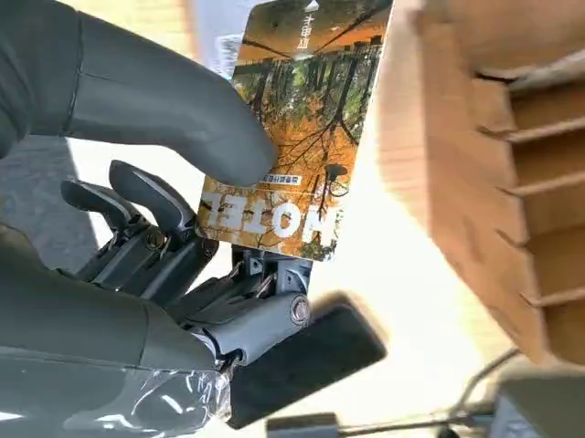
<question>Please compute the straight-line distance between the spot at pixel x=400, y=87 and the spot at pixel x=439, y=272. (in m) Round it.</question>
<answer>0.15</answer>
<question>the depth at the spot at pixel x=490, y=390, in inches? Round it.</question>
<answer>15</answer>
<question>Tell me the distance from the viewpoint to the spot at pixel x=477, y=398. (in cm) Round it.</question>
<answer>38</answer>
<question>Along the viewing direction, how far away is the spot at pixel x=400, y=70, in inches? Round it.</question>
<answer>10</answer>
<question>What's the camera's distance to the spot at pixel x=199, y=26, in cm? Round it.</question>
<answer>25</answer>
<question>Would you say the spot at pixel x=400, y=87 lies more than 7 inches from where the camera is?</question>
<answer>Yes</answer>
